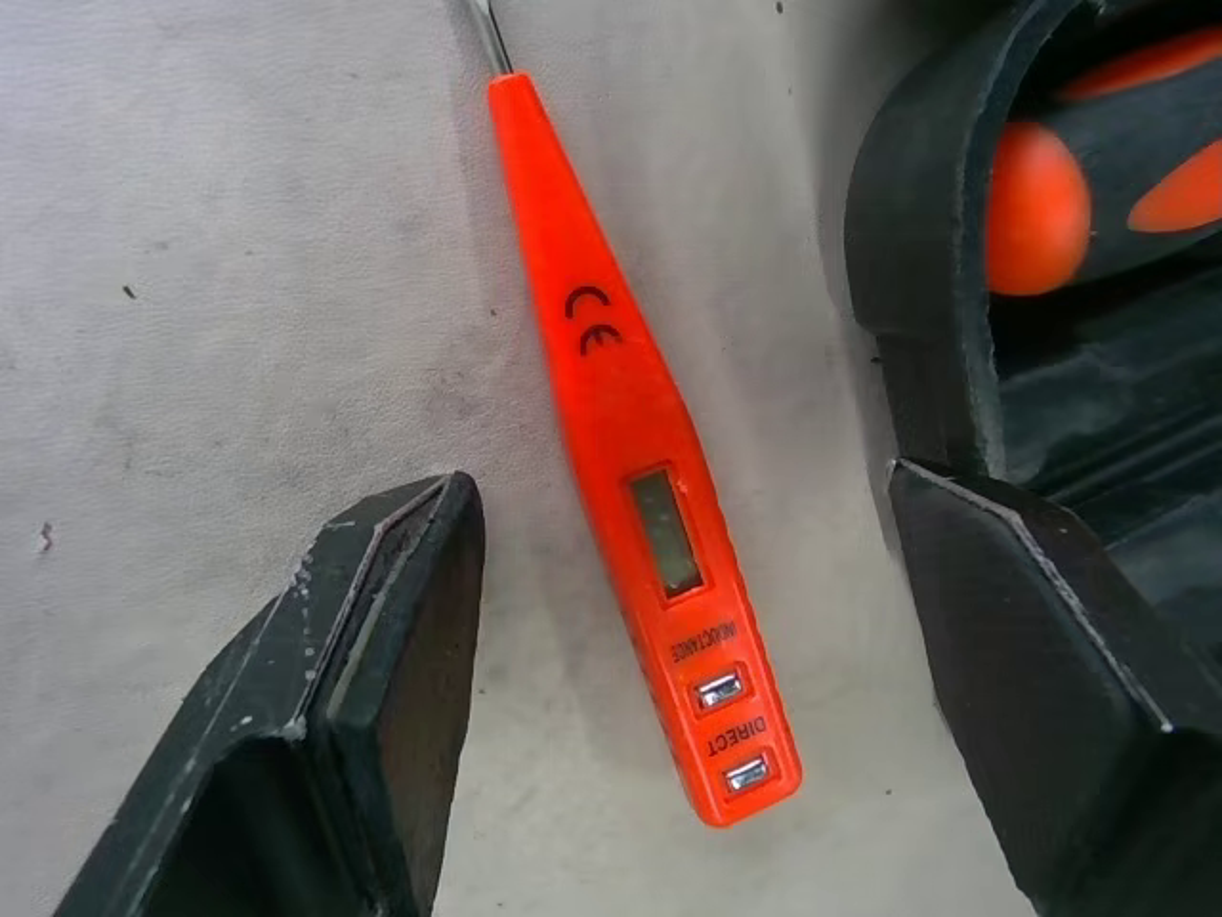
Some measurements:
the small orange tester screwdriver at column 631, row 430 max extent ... 10.9 centimeters
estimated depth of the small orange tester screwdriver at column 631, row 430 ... 10.0 centimeters
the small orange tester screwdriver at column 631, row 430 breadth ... 1.8 centimeters
